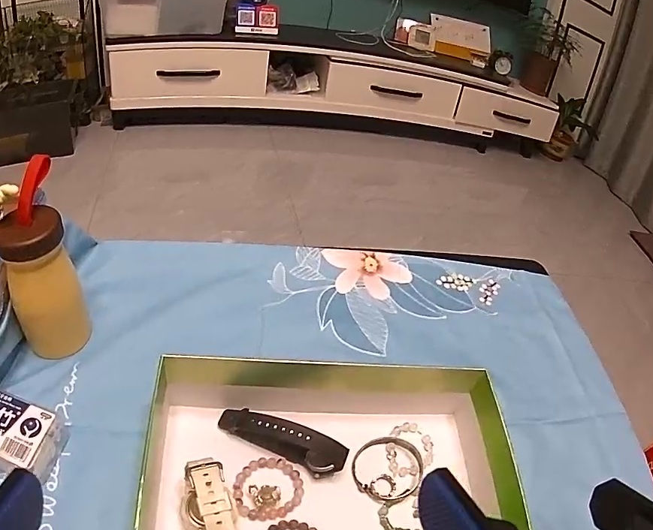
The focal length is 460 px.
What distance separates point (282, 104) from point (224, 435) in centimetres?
163.2

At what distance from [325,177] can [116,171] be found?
2.431 ft

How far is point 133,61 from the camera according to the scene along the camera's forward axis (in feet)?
4.92

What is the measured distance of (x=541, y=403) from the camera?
0.46 meters

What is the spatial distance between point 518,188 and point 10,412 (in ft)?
6.95

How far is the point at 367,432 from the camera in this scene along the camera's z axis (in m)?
0.39

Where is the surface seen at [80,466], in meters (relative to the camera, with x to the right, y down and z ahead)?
(-0.196, 0.161, 0.307)

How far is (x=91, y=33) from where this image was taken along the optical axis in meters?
1.54

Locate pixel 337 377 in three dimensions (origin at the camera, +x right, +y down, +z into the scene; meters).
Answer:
(0.010, 0.089, 0.362)

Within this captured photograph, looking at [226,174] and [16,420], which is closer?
[16,420]

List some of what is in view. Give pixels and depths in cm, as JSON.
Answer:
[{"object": "small printed box", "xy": [10, 427], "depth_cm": 28.3}, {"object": "brown lid", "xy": [28, 235], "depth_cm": 30.7}, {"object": "green-rimmed tray", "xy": [326, 368], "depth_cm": 35.4}, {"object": "black strap", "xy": [281, 438], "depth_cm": 34.2}, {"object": "white watch", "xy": [210, 513], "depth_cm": 25.6}]

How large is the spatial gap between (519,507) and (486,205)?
1.64m

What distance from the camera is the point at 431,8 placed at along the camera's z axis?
6.257 feet

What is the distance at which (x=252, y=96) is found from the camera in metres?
1.73

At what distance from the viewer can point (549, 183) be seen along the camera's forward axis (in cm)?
217.3

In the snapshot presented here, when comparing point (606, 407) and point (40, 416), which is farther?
point (606, 407)

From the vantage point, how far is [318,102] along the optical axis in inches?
71.85

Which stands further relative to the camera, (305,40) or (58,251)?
(305,40)
